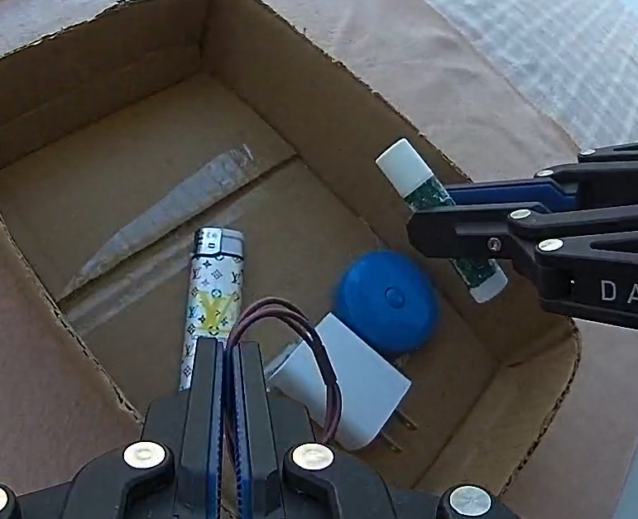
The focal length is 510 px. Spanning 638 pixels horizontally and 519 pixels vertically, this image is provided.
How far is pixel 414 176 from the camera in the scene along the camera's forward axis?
0.624 feet

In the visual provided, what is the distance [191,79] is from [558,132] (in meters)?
0.313

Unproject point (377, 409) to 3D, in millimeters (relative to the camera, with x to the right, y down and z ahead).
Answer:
(24, 59, 196)

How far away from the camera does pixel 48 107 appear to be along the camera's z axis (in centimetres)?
21.2

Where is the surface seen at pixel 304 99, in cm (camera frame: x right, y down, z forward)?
(-0.6, -8.3, 25.8)

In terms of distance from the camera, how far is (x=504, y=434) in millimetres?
202

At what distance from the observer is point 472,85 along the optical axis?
385mm

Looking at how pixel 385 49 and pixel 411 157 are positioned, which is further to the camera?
pixel 385 49

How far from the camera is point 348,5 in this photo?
384 millimetres

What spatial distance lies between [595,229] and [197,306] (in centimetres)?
15.3

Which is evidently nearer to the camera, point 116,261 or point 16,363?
point 16,363

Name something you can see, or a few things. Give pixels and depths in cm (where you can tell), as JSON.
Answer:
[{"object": "blue round disc", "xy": [386, 301], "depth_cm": 23.1}, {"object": "purple-brown hair tie", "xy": [313, 339]}, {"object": "white charger plug", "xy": [348, 384]}]

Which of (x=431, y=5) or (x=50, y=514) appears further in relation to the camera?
(x=431, y=5)

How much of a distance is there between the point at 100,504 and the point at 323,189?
0.227 metres

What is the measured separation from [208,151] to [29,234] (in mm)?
102

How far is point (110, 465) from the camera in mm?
71

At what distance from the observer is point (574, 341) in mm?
210

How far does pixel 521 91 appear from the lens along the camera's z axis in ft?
1.376
